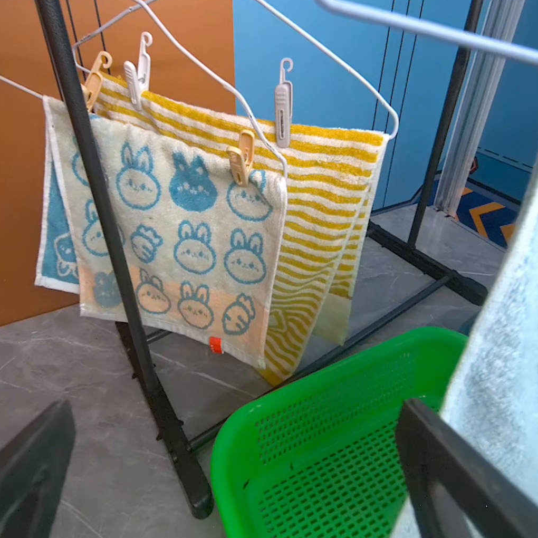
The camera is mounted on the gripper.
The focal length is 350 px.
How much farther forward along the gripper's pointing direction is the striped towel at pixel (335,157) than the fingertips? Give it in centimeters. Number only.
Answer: 27.9
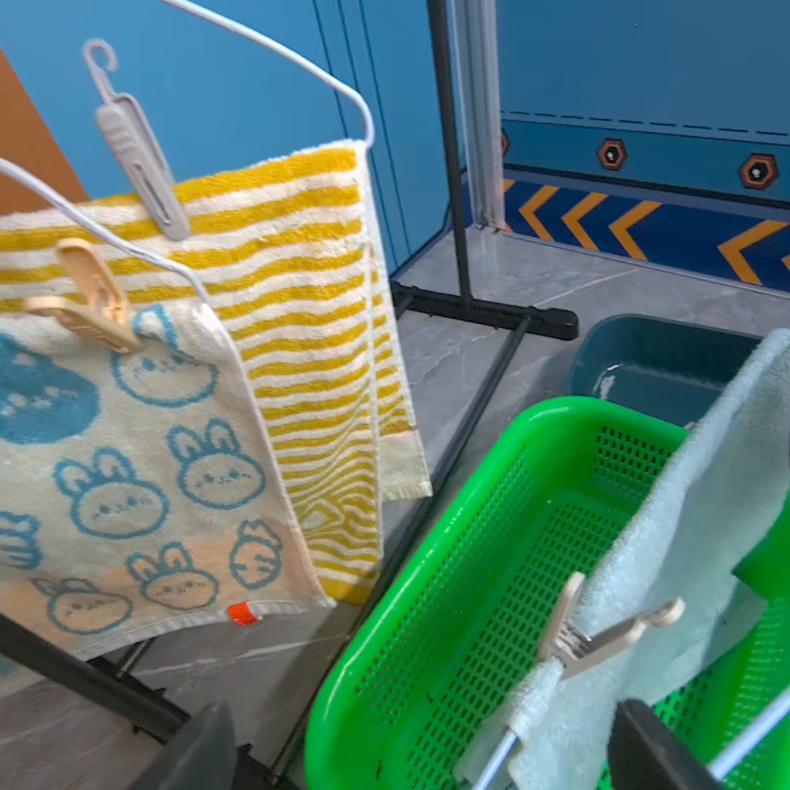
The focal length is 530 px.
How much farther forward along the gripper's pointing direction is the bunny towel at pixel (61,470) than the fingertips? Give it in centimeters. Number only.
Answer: 17.5
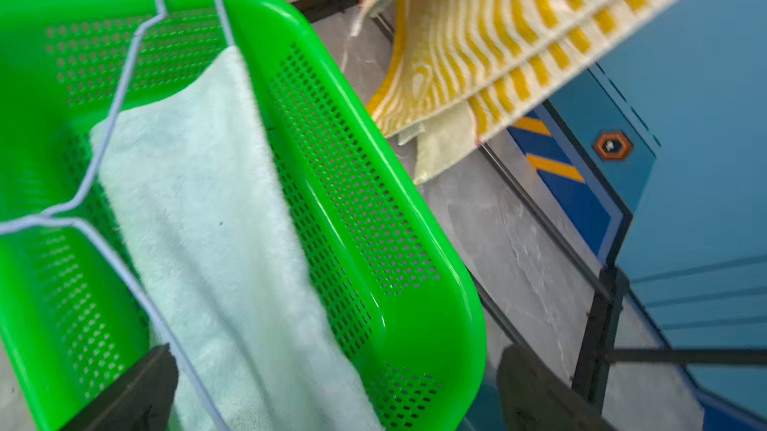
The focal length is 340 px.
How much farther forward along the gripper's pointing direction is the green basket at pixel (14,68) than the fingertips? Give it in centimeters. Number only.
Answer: 16.9
